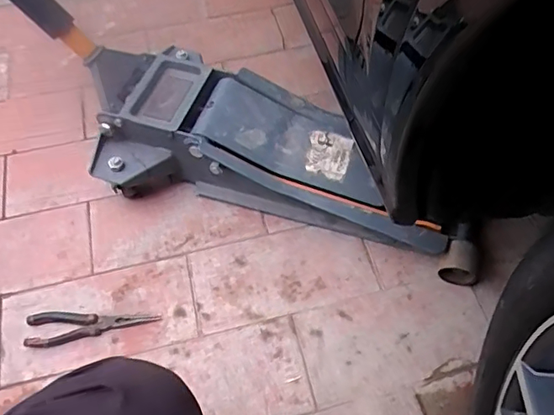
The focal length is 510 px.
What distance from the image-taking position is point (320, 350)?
77.1 centimetres

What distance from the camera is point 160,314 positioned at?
2.669 ft

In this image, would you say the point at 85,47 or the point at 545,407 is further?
the point at 85,47

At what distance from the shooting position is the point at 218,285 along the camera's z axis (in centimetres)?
83.5

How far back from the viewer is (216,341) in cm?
78.8

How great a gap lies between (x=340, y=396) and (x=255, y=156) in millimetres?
402

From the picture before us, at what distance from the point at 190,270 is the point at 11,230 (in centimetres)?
33.6

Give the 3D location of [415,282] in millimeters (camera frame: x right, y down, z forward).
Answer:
(228, 124, 826)

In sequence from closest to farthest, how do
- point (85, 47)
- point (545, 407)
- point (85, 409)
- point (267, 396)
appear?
point (85, 409)
point (545, 407)
point (267, 396)
point (85, 47)

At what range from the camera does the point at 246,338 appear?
791 mm

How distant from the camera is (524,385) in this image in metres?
0.491

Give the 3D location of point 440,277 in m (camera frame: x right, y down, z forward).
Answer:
(0.266, 0.115, 0.820)

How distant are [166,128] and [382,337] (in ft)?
1.606

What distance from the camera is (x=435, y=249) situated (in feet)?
2.667

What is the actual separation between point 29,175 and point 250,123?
0.459 m

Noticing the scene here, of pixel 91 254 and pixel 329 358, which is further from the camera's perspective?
pixel 91 254

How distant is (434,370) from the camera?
755 mm

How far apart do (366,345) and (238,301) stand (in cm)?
21.5

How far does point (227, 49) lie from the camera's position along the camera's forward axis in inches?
42.56

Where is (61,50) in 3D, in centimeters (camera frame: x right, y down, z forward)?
(-43.5, -31.7, 104.3)

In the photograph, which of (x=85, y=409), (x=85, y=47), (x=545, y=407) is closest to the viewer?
(x=85, y=409)

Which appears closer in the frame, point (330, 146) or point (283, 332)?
point (283, 332)

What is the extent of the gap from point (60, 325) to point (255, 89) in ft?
1.641
